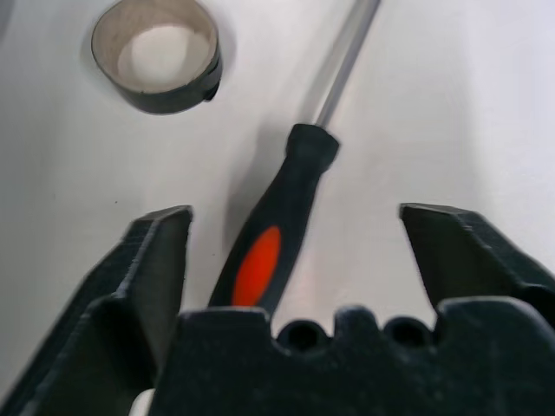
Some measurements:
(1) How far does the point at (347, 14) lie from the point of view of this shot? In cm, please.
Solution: 16.5
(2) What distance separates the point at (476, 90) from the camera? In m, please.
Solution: 0.163
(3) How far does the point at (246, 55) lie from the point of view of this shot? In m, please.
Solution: 0.156
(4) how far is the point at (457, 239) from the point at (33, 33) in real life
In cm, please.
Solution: 18.2
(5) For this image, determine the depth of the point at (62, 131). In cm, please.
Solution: 14.0
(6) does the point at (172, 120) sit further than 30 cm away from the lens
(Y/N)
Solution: N
